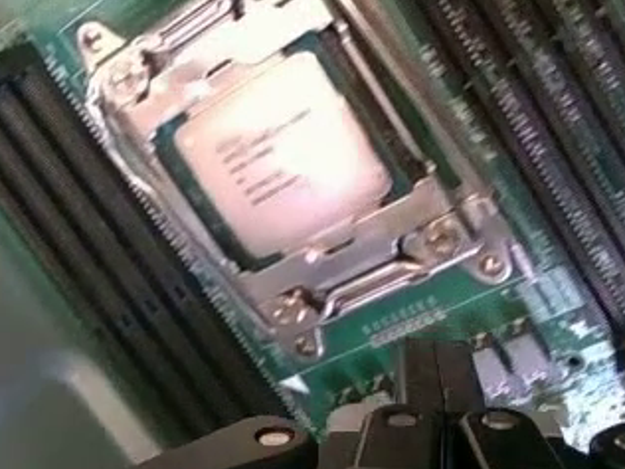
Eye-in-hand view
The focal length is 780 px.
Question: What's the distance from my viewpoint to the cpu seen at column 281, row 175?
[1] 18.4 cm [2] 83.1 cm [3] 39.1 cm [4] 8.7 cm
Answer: [1] 18.4 cm

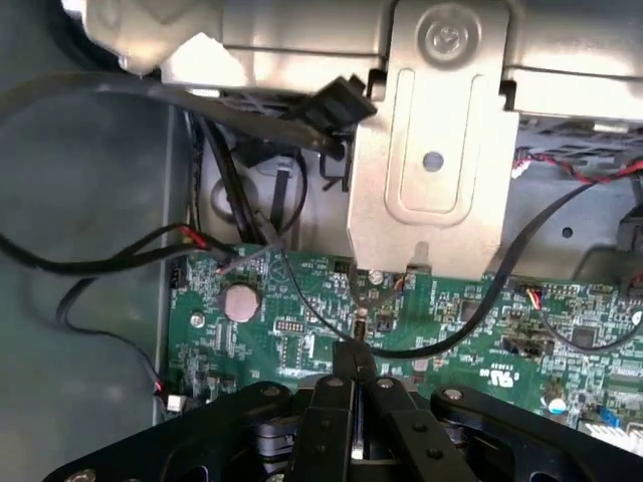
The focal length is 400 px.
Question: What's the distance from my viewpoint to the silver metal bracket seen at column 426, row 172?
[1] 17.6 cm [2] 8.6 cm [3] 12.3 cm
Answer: [3] 12.3 cm

